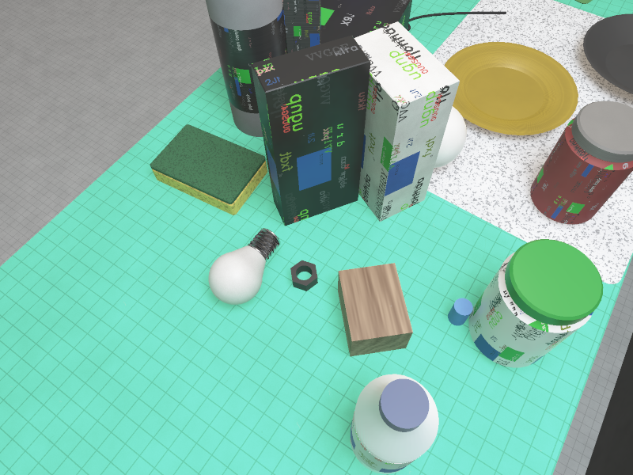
how much farther is the block located at (373, 309) compared to the bottle located at (392, 423)
I need it in m.
by 0.14 m
Work out how far the cap located at (460, 312) is from the camera's viewpoint. I need it in m.
Somewhere near 0.44 m.
Tell me if pixel (416, 98) is farther away than the bulb located at (242, 269).
no
Please report the distance between the lens and pixel (310, 286). I need it in m.
About 0.48 m from the camera.
